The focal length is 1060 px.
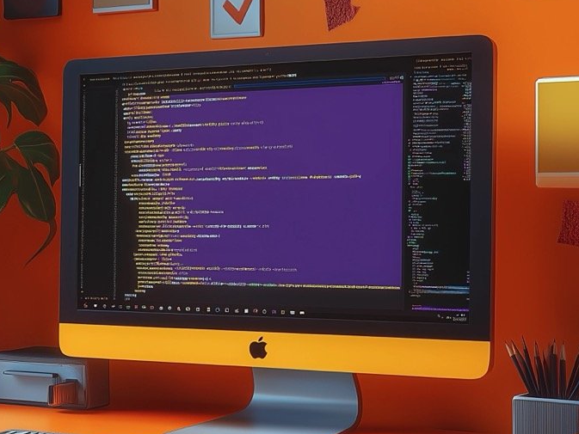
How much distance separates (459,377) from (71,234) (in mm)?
629

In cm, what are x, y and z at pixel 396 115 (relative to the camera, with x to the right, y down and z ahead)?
(14, -14, 143)

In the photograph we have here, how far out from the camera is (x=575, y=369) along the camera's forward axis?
4.47 ft

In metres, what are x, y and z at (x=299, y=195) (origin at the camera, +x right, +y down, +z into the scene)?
(0.01, -0.03, 1.48)

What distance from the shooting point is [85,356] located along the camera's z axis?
1599 millimetres

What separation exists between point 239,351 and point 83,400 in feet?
1.09

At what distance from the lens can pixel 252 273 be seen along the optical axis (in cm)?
150

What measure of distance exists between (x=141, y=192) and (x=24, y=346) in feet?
1.91

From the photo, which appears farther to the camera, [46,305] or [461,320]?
[46,305]

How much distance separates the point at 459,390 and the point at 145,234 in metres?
0.54

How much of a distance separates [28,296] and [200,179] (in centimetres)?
62

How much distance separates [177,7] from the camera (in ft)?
6.11

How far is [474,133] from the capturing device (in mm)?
1377

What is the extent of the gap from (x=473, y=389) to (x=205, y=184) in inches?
20.3

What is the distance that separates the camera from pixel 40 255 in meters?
1.97

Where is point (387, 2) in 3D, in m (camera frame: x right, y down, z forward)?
(0.16, -0.34, 1.69)

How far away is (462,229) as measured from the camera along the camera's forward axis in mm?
1382

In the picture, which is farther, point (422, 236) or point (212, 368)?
point (212, 368)

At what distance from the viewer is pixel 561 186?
60.0 inches

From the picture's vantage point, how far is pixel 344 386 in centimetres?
154

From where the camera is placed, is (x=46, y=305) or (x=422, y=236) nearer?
(x=422, y=236)
